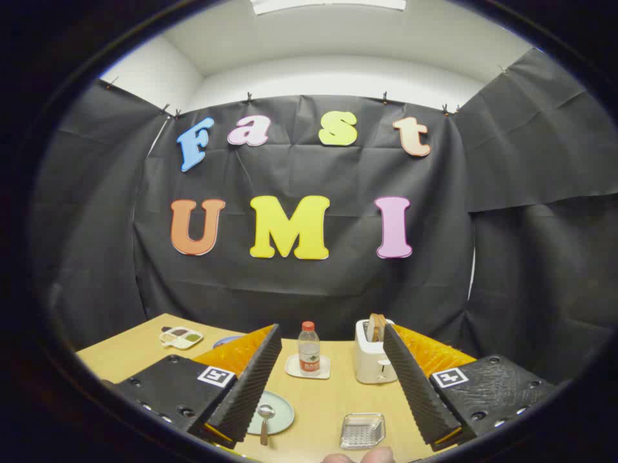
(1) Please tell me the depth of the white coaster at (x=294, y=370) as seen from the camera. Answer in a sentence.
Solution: The depth is 0.495 metres.
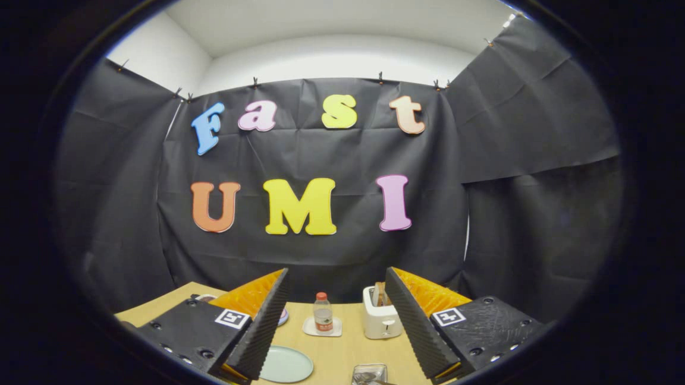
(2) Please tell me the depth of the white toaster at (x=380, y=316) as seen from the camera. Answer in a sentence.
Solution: The depth is 0.414 metres.
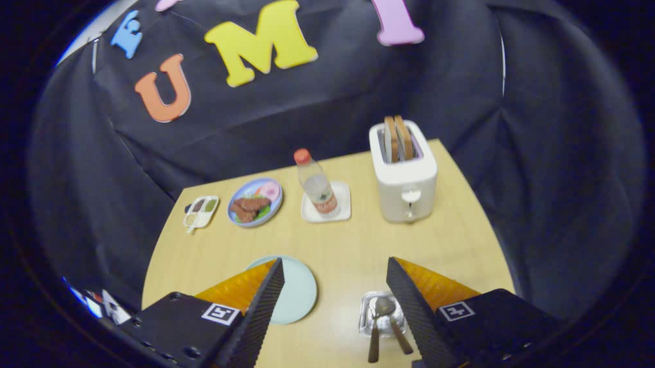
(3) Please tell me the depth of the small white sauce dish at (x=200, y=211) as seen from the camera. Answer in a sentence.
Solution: The depth is 0.669 metres.
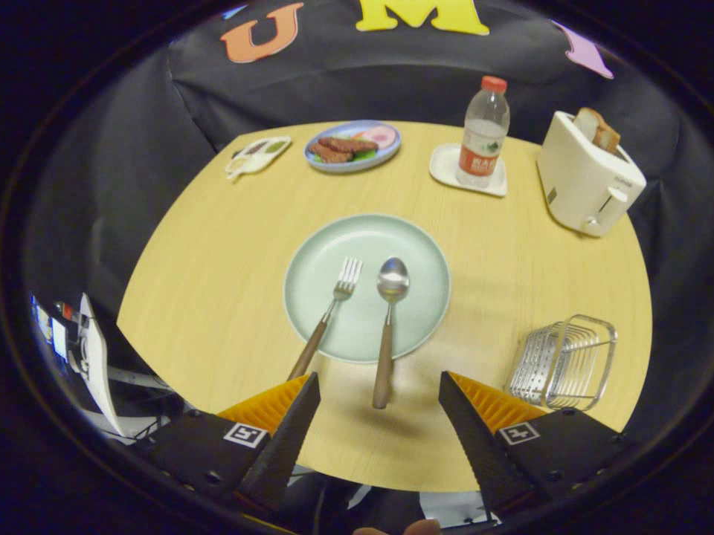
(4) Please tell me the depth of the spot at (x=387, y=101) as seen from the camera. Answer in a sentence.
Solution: The depth is 0.535 metres.
